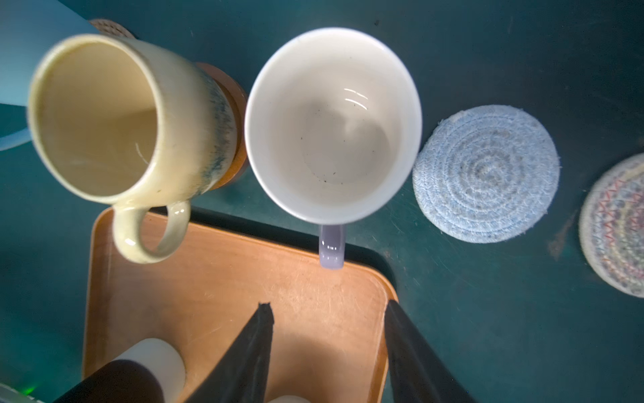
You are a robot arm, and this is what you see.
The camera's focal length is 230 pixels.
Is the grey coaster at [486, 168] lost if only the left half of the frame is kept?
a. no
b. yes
b. yes

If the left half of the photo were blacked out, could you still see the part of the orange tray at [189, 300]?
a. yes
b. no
b. no

